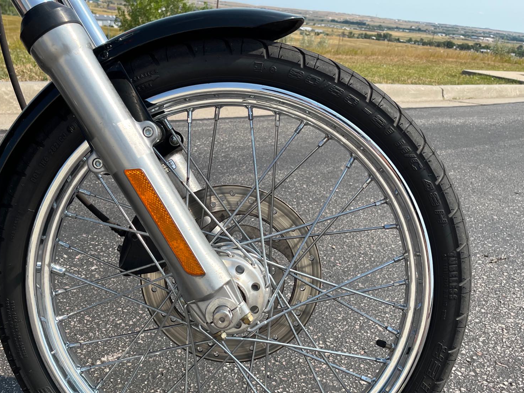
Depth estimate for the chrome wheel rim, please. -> 1.174 m
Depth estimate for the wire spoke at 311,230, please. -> 1.172 m
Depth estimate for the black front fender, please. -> 0.996 m
